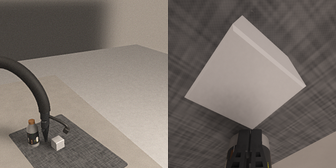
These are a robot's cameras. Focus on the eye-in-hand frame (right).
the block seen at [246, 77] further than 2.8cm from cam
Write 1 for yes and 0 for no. 1
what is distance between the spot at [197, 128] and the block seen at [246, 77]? Best guess: 12.6cm.
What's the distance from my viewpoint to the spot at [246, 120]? I'd estimate 7.4cm.
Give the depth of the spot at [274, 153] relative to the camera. Estimated at 18.5cm.
